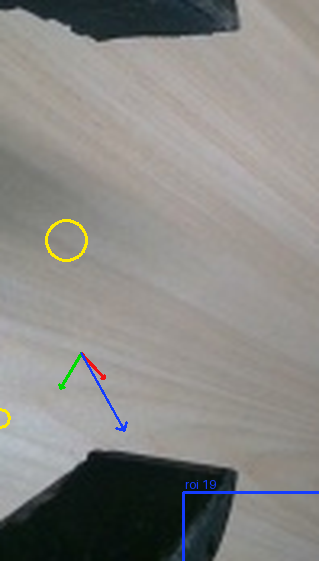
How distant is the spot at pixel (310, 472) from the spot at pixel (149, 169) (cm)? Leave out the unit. 13.3
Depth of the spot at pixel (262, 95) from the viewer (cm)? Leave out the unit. 19.2
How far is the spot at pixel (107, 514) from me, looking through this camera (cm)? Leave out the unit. 9.4
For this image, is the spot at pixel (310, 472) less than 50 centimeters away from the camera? Yes
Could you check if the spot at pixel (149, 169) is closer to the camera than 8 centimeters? No
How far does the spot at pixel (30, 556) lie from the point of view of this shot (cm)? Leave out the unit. 8.6
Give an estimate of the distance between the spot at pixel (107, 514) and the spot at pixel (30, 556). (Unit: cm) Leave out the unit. 1.1
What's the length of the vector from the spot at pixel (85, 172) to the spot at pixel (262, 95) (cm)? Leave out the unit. 5.7
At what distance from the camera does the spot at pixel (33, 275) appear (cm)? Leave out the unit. 17.5
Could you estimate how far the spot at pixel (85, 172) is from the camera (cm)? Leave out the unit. 17.3
